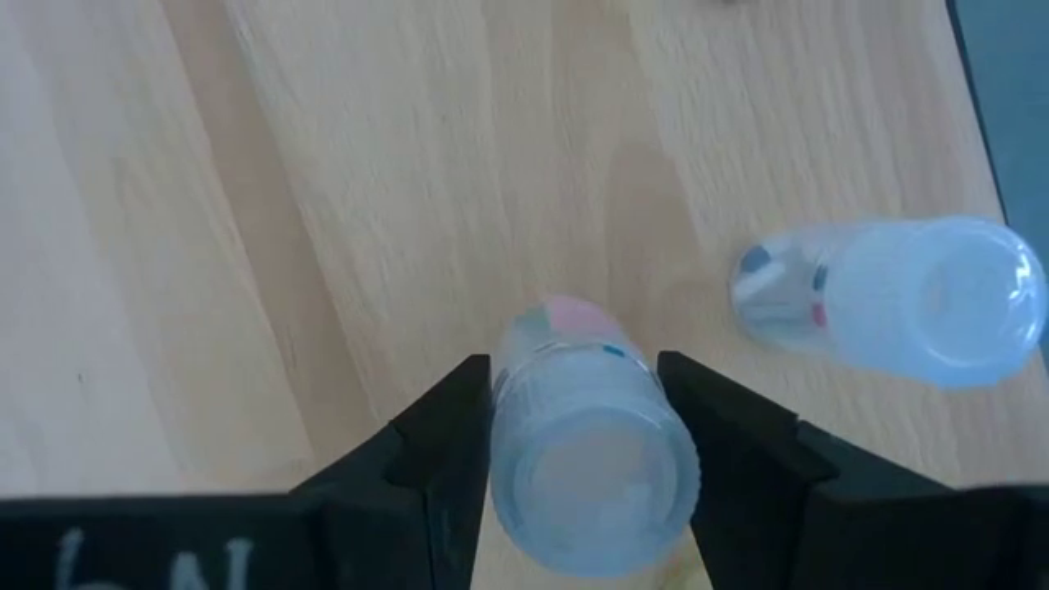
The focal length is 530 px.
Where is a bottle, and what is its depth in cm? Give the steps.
Location: (595, 461)
Opposite edges: (492, 436), (689, 436)
Apparent size = 689 - 492 = 197 px
Real size ~ 2.9 cm
Distance = focal length * real size / apparent size = 530 * 2.9 / 197 = 7.8 cm
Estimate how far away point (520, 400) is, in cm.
8.4
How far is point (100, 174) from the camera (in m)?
0.185
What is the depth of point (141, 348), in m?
0.188
